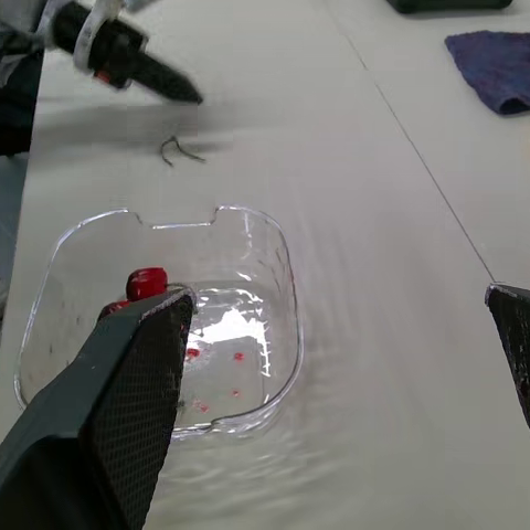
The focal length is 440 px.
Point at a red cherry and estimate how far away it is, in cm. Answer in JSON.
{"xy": [145, 282], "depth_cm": 32.2}
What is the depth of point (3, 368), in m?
0.296
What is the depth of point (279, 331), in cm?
32.4
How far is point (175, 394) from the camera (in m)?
0.087
